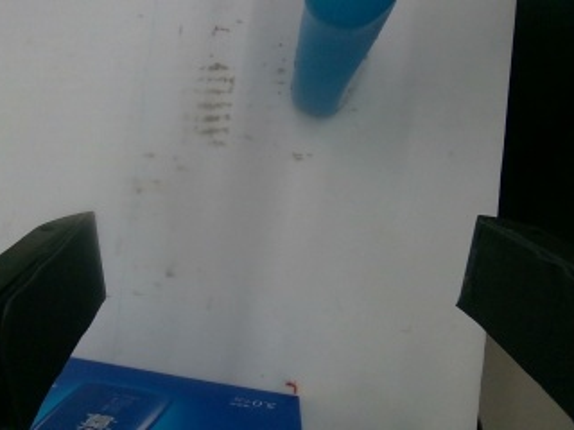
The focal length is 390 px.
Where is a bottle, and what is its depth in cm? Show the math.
Position in the image: (332, 54)
Edge pixels: (300, 29), (360, 62)
Size in pixels = √((360 − 300)² + (62 − 29)²) = 68 px
Real size ≈ 4.1 cm
Depth = focal length × real size ÷ size in pixels = 390 × 4.1 ÷ 68 = 23.5 cm
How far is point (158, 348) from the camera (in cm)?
32.4
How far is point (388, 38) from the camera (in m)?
0.322
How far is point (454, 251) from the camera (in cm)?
30.9
